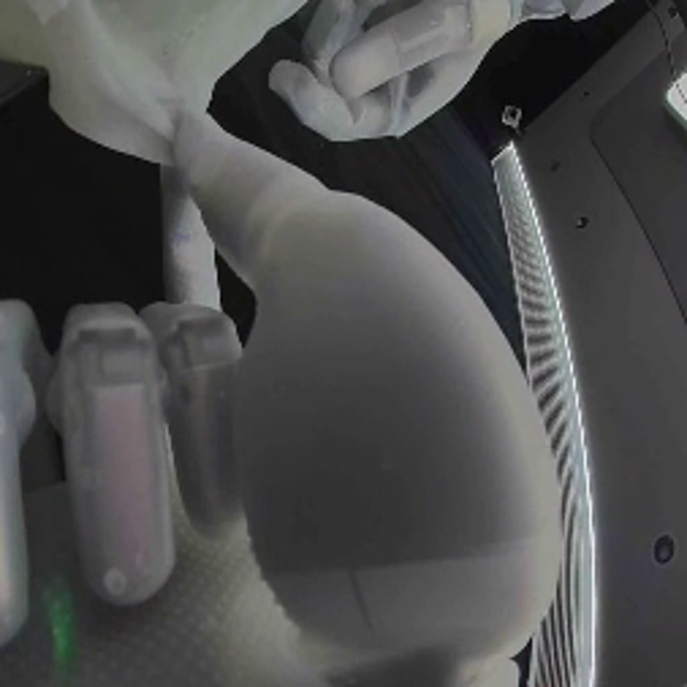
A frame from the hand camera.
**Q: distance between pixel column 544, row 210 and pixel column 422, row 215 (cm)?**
118.9

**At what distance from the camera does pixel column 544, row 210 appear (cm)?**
199.7

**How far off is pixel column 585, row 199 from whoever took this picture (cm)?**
179.3

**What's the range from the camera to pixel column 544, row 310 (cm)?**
174.0

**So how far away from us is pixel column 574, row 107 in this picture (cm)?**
209.8

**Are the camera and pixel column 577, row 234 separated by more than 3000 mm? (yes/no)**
no

